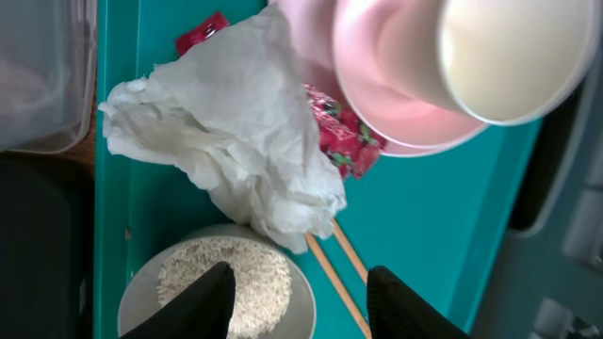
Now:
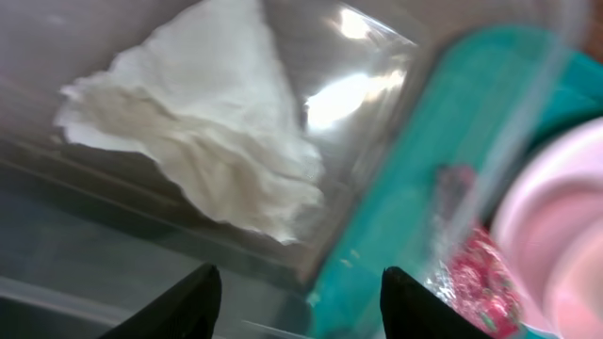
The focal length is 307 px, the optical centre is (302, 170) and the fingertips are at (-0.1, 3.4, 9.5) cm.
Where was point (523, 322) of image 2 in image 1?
[380, 152]
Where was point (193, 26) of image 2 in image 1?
out of view
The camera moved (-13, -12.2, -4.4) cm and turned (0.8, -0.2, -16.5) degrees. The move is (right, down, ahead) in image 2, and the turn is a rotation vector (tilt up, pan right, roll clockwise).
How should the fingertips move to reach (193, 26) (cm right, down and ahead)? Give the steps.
Same point in image 1: out of view, so can't triangulate
Depth by eye ≈ 14.7 cm
Right of the camera = (x - centre x) · depth / focal length = (193 - 302) · 14.7 / 307 = -5.2 cm
Down from the camera = (y - centre y) · depth / focal length = (26 - 170) · 14.7 / 307 = -6.9 cm
From the fingertips = (right, down, depth) - fingertips = (-5.2, -6.9, 14.7) - (-0.1, 3.4, 9.5) = (-5.1, -10.3, 5.2) cm
Between the fingers? no
